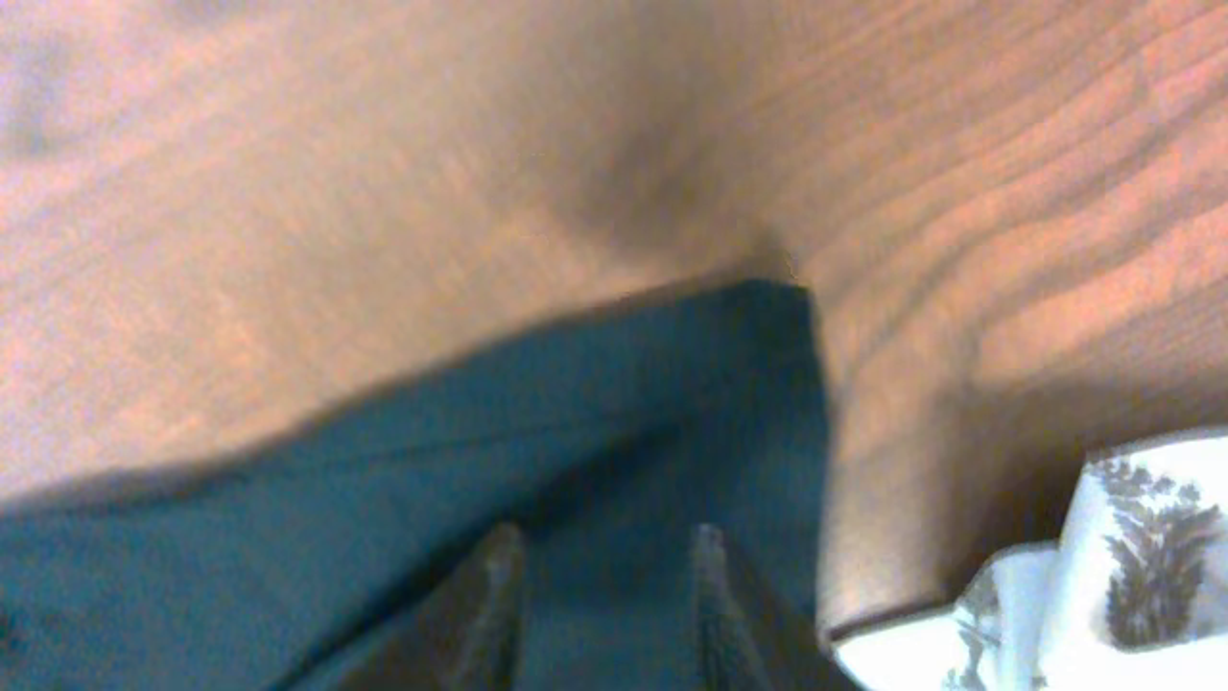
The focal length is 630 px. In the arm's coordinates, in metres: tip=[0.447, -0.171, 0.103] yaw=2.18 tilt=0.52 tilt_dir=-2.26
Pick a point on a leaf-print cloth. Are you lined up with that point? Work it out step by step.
Leaf-print cloth: at (1088, 611)
Going straight down, the gripper lands at: (662, 471)
Error right in the image ≈ 0.102 m
Error up in the image ≈ -0.023 m
Image right, in the arm's axes = (cos(yaw), sin(yaw)) = (cos(2.18), sin(2.18)) = (-0.572, 0.820)
Image up, in the arm's axes = (-sin(yaw), cos(yaw)) = (-0.820, -0.572)
Move = error right * image right + error up * image up = 0.102 * (-0.572, 0.820) + (-0.023) * (-0.820, -0.572) = (-0.039, 0.097) m
Goal = tip + move = (0.447, -0.171) + (-0.039, 0.097) = (0.408, -0.074) m
Length of the move = sqrt((-0.039)^2 + 0.097^2) = 0.105 m
Lined up (within 0.02 m)? 0.105 >= 0.02, so no
